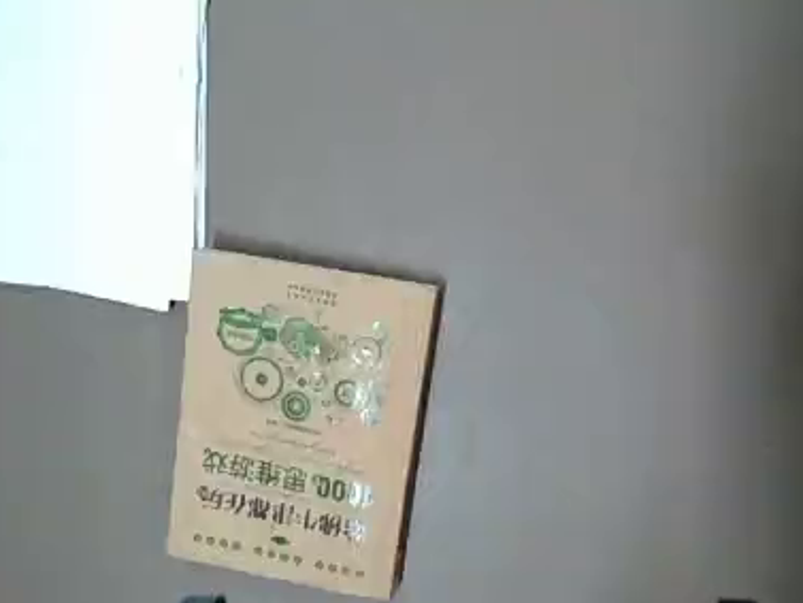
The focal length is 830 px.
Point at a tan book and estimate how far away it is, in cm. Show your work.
Pixel: (305, 425)
Opposite edges: (274, 578), (321, 262)
Size in the image = √((321 − 274)² + (578 − 262)²) = 319 px
Physical size ≈ 23.5 cm
Distance from the camera = focal length × physical size / size in the image = 830 × 23.5 / 319 = 61.1 cm
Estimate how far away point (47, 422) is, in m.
0.615
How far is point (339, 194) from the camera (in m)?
0.568
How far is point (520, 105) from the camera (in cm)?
54.7
